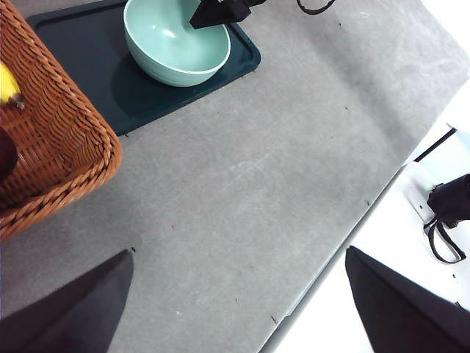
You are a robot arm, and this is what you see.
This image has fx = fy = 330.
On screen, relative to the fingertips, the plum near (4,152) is higher.
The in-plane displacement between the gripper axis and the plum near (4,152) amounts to 17.8 centimetres to the left and 0.0 centimetres up.
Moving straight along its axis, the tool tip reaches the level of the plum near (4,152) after 13.6 centimetres.
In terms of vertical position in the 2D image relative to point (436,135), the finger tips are further down.
